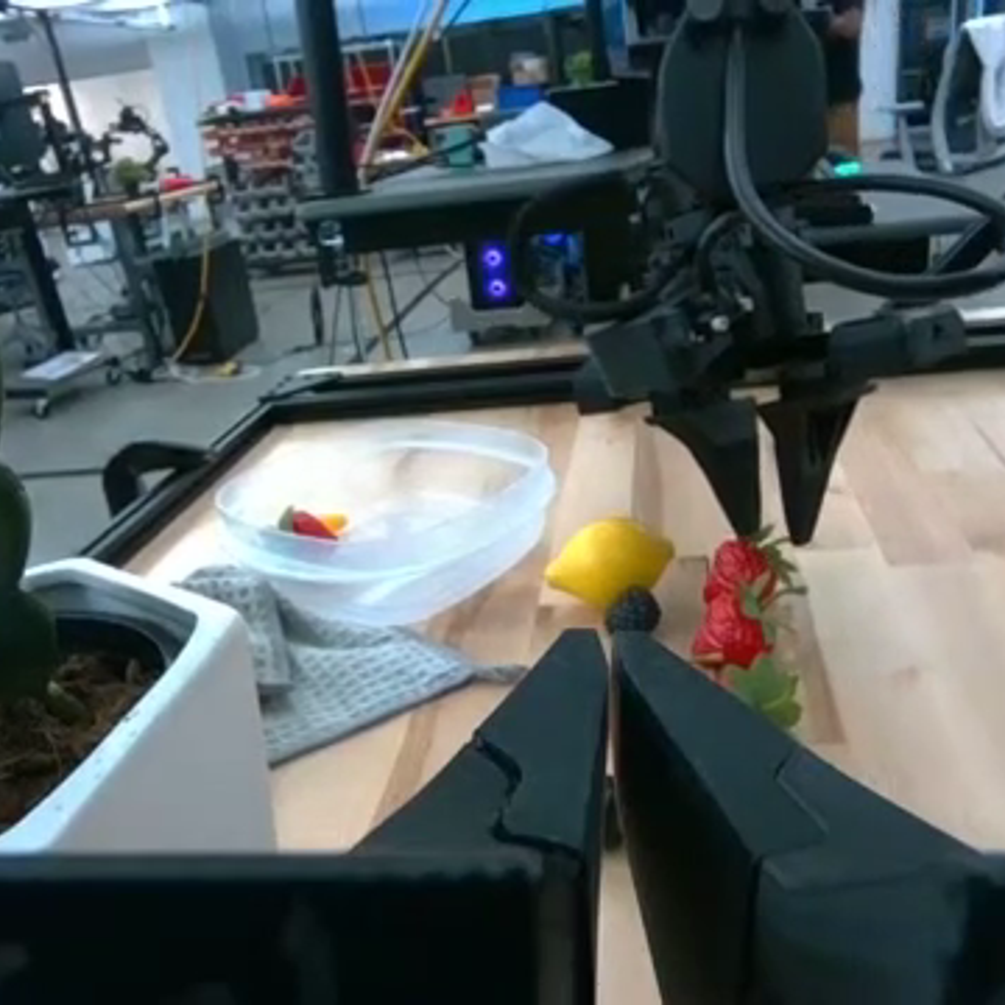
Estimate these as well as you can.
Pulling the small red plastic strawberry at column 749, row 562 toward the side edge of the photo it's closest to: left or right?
right
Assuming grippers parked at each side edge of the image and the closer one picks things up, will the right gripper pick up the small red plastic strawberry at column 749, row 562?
yes
